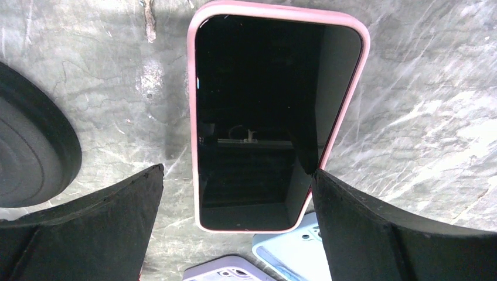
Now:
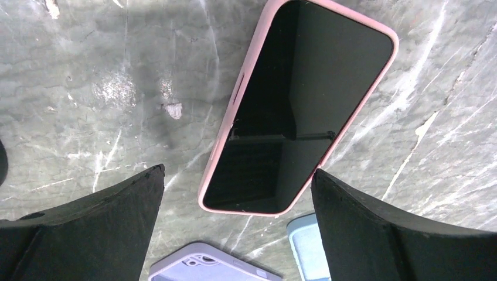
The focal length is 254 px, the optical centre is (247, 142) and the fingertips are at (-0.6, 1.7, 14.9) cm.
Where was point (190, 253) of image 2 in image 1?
[227, 266]
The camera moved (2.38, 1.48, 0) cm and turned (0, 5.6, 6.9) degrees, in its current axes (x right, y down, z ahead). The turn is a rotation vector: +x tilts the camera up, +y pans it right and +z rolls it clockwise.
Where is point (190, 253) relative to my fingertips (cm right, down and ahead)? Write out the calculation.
Match in image 1: (227, 266)
Lens distortion: small
Corrected for the turn = (227, 266) rotated by (0, -5.6, -6.9) degrees = (217, 270)
Shift in x = 217 - 190 = 27 px
Pixels from centre = 217 - 247 = -30 px
Depth = (focal length * move right - pixels from centre * move ahead) / shift = (254 * 2.38 - (-30) * 0) / 27 = (604.52 - 0) / 27 = 604.52 / 27 = 22.4 cm
Right of the camera = (x - centre x) * depth / focal length = (190 - 247) * 22.4 / 254 = -5.0 cm
Down from the camera = (y - centre y) * depth / focal length = (253 - 142) * 22.4 / 254 = 9.8 cm
From the fingertips = (right, down, depth) - fingertips = (-5.0, 9.8, 22.4) - (-0.6, 1.7, 14.9) = (-4.4, 8.1, 7.5) cm
Is that point where the fingertips would close? no
